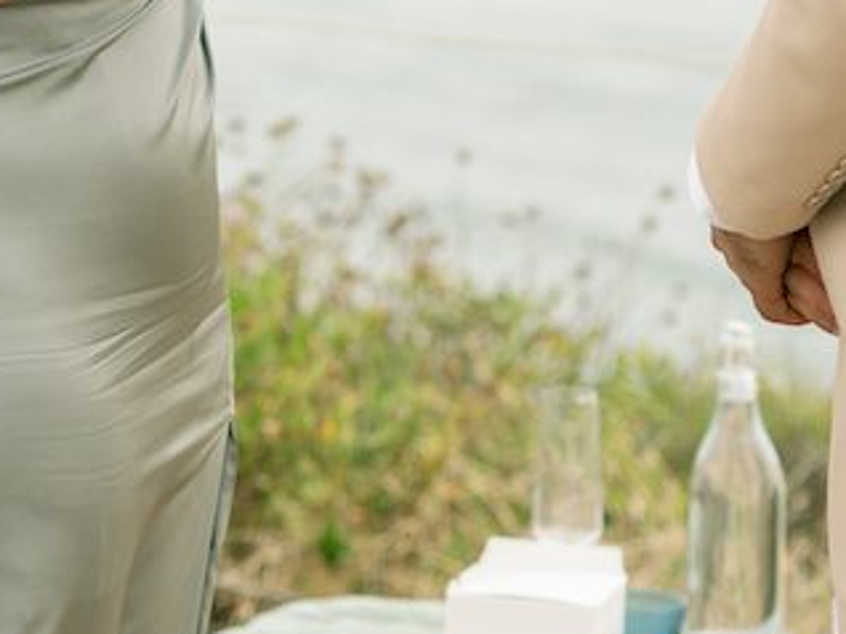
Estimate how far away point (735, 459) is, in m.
3.70
